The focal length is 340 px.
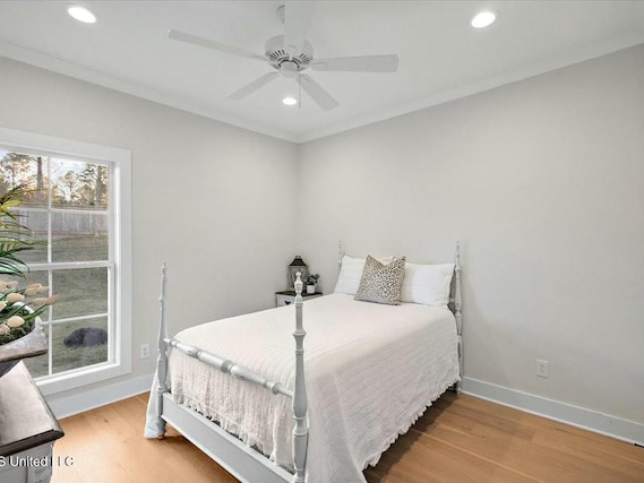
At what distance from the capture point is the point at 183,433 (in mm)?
2104

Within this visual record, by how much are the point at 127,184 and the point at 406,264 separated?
8.42 feet

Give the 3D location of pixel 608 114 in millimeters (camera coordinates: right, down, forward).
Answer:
(1948, -862, 2222)

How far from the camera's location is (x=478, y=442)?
7.14ft

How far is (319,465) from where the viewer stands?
148cm

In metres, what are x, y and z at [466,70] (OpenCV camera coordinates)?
(1.14, -1.34, 2.61)

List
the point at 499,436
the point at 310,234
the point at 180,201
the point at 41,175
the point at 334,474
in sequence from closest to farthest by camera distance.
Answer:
the point at 334,474
the point at 499,436
the point at 41,175
the point at 180,201
the point at 310,234

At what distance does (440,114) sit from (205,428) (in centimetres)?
304

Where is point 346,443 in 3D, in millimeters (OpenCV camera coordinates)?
(120, 956, 1602)

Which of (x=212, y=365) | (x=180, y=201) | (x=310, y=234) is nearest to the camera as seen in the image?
(x=212, y=365)

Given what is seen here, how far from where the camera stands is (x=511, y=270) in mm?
2651

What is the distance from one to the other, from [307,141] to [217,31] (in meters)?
2.16

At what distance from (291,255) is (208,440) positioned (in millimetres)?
2589

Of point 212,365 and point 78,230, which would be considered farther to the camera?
point 78,230

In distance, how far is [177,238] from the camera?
10.7 feet

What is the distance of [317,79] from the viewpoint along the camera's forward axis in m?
2.84

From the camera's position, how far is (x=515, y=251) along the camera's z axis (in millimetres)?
2626

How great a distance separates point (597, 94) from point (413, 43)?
1.33m

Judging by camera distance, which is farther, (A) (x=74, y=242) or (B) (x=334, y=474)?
(A) (x=74, y=242)

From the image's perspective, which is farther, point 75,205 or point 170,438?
point 75,205

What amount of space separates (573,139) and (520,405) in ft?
6.71

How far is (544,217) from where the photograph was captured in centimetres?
248

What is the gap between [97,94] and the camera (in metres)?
2.81
